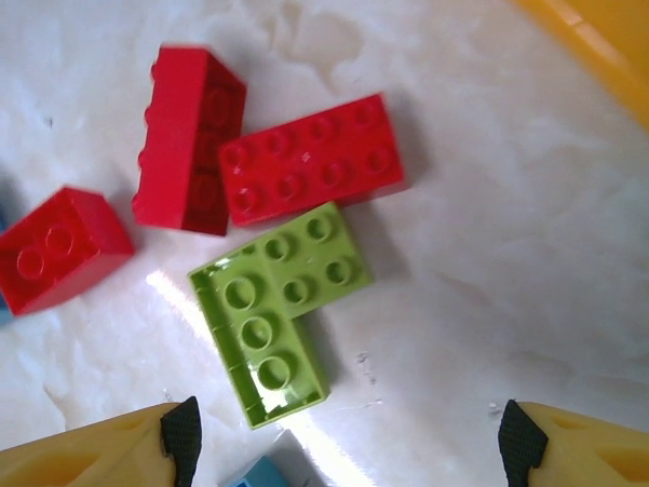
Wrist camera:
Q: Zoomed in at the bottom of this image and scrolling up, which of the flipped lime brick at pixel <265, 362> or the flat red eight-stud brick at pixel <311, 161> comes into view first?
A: The flipped lime brick
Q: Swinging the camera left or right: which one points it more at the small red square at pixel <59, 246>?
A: Left
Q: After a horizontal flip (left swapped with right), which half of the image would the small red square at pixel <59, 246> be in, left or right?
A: Right
